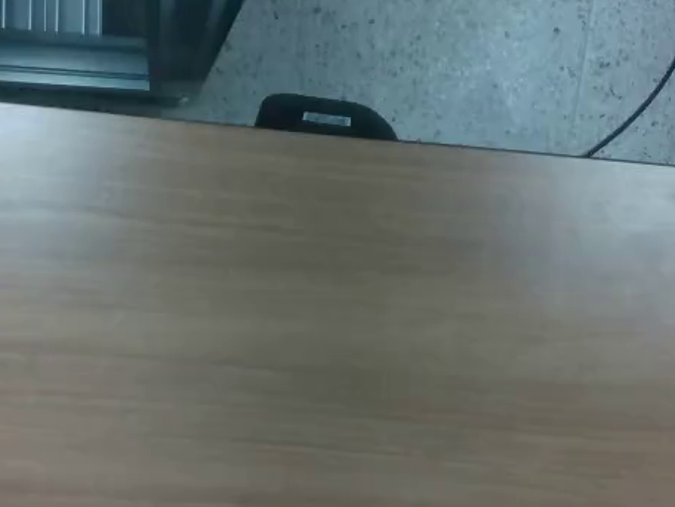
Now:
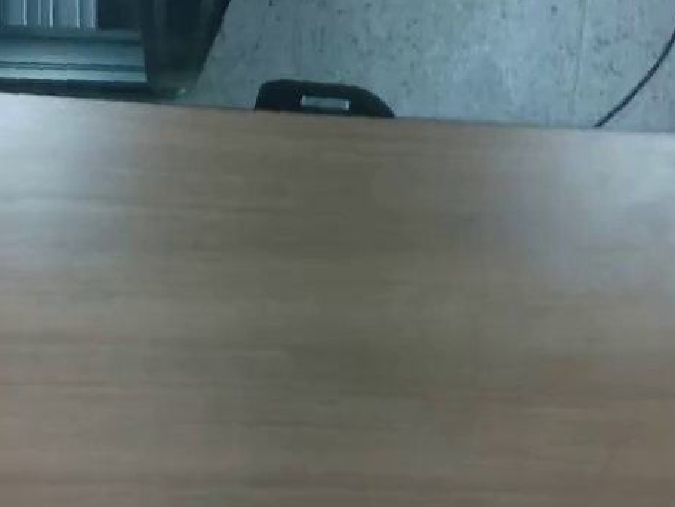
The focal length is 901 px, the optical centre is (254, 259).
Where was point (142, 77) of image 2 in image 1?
[146, 86]
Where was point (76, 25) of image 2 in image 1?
[81, 32]
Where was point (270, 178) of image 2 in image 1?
[271, 196]
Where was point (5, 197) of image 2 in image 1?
[7, 207]
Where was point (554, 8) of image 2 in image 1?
[557, 29]
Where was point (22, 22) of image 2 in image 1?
[27, 27]
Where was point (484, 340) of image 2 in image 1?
[479, 364]
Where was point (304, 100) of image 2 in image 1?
[305, 115]
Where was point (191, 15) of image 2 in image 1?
[198, 29]
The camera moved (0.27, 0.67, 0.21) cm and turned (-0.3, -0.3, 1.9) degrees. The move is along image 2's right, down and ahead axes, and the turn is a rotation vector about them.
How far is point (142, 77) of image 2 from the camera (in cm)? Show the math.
In image 1: (146, 86)
Lens distortion: small
Corrected for the turn = (146, 86) rotated by (0.3, 0.3, -1.9) degrees = (145, 85)
Parallax in y = 85 − 77 = 8 px, too small to triangulate
Estimated depth ≈ 102.6 cm
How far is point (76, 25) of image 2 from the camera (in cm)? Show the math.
In image 1: (81, 32)
Lens distortion: small
Corrected for the turn = (81, 32) rotated by (0.3, 0.3, -1.9) degrees = (78, 33)
Parallax in y = 33 − 25 = 8 px, too small to triangulate
Estimated depth ≈ 102.6 cm
